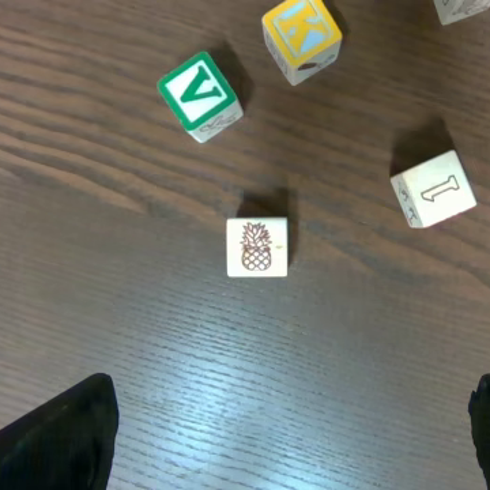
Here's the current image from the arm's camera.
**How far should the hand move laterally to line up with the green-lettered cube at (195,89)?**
Left 4.6 centimetres

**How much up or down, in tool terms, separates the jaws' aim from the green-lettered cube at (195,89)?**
Up 4.6 centimetres

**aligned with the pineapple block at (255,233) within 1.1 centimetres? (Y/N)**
N

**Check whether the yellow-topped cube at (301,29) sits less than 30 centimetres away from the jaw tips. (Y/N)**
Y

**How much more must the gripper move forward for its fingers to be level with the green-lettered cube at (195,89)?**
15.8 centimetres

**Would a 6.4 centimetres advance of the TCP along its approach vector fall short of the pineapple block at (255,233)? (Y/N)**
Y

